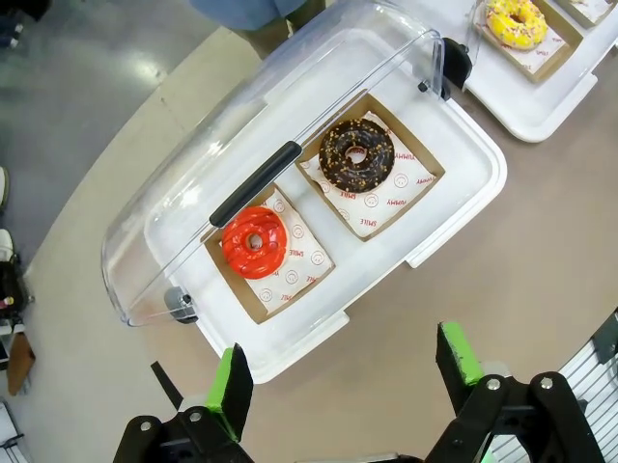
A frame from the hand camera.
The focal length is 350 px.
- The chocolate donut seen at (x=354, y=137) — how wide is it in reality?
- about 92mm
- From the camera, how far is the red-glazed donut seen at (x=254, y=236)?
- about 452mm
